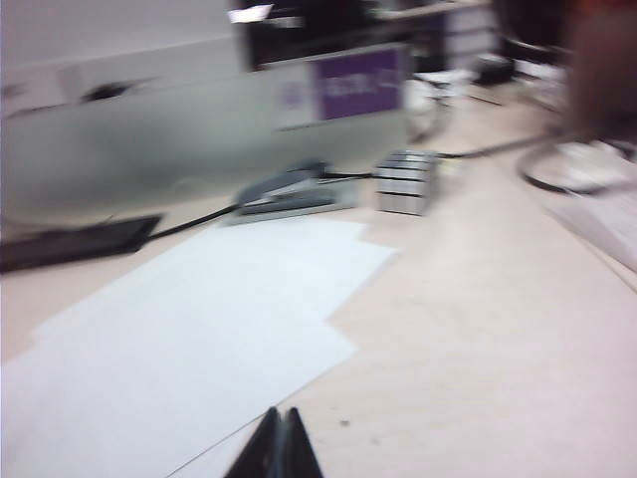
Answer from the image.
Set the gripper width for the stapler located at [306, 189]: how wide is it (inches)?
About 2.2 inches.
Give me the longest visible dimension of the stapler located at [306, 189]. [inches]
I'd say 6.4 inches.
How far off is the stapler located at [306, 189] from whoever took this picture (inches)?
23.0 inches from the camera.
